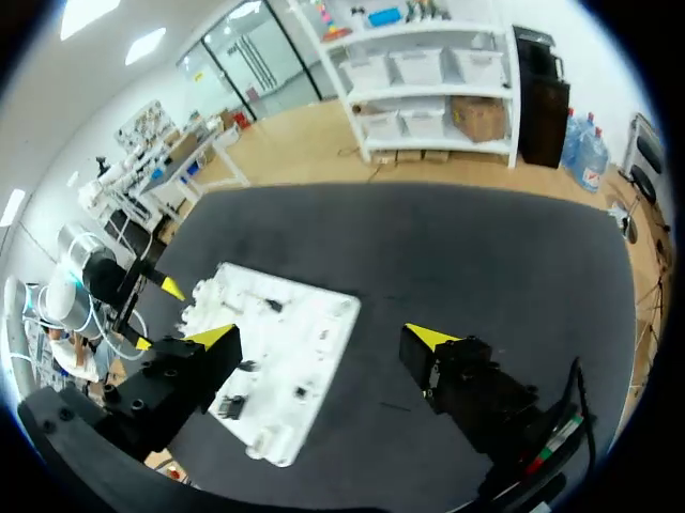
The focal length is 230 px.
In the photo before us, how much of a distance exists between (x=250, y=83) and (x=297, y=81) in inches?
28.72

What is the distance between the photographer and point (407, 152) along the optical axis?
4.683 feet

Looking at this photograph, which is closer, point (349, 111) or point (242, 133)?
point (349, 111)

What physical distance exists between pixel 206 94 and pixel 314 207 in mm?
3903

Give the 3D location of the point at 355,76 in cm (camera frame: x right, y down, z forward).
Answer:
(15.2, -106.0, 107.0)

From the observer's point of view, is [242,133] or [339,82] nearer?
[339,82]

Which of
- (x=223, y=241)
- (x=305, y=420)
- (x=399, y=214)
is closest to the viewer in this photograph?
(x=305, y=420)

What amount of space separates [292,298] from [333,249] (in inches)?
3.80

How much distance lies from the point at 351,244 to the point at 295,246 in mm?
100

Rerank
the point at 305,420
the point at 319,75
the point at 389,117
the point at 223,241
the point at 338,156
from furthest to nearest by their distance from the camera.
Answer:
the point at 319,75, the point at 338,156, the point at 389,117, the point at 223,241, the point at 305,420

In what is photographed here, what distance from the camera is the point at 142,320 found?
0.47 m

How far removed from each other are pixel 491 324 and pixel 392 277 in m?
0.14

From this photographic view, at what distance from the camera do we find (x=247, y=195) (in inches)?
21.66

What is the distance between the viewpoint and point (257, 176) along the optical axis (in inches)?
82.96

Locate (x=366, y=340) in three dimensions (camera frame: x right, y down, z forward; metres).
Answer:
(0.043, 0.107, 0.253)

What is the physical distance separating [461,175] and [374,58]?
887mm

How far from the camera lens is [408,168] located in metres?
1.39

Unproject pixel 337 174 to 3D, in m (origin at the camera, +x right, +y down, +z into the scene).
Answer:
(0.052, -0.567, 1.627)

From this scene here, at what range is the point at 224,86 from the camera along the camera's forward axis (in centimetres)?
254.6

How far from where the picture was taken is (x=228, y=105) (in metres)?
2.86

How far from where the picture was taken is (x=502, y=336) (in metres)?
0.19

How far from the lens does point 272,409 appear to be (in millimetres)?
234
